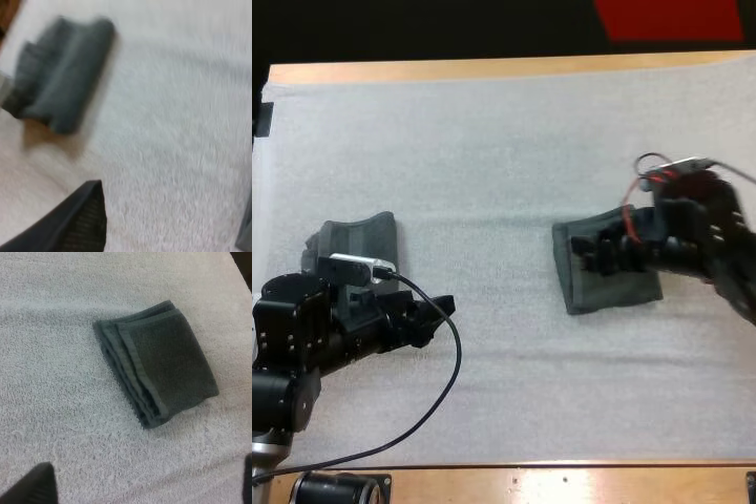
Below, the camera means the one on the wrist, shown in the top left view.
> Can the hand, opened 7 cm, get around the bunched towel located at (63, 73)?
No.
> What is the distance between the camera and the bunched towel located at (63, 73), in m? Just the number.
0.43
